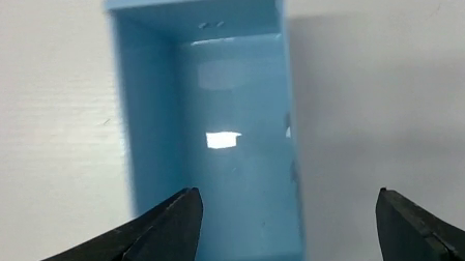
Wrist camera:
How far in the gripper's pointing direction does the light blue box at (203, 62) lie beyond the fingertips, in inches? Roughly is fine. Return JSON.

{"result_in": 5}

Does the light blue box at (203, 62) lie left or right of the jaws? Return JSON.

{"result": "left"}

